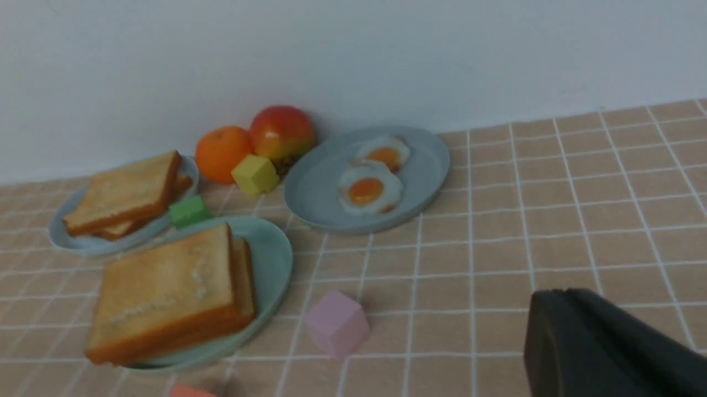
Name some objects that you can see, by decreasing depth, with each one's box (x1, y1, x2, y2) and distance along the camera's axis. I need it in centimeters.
toast slice: [94, 174, 192, 241], 61.2 cm
orange fruit: [194, 126, 252, 184], 59.2 cm
fried egg: [354, 135, 410, 173], 58.1 cm
red apple: [250, 106, 316, 175], 57.9 cm
toast slice: [62, 151, 181, 237], 57.7 cm
gray plate: [284, 126, 450, 234], 57.3 cm
light blue plate: [48, 157, 199, 256], 57.3 cm
yellow block: [231, 155, 279, 195], 57.1 cm
green block: [170, 196, 212, 229], 53.6 cm
fried egg: [337, 159, 404, 216], 53.3 cm
green plate: [125, 217, 293, 374], 49.1 cm
toast slice: [85, 224, 256, 365], 40.9 cm
purple block: [304, 291, 370, 360], 37.2 cm

